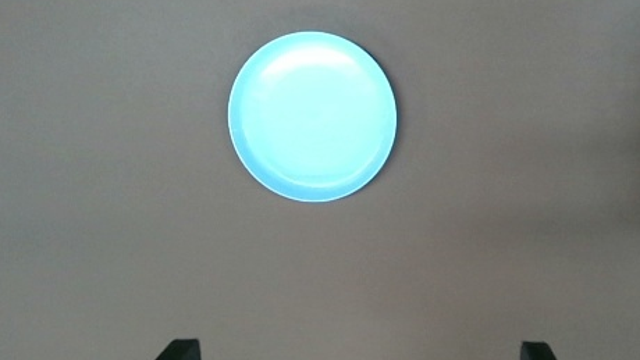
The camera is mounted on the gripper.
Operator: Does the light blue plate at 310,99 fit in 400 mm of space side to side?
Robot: Yes.
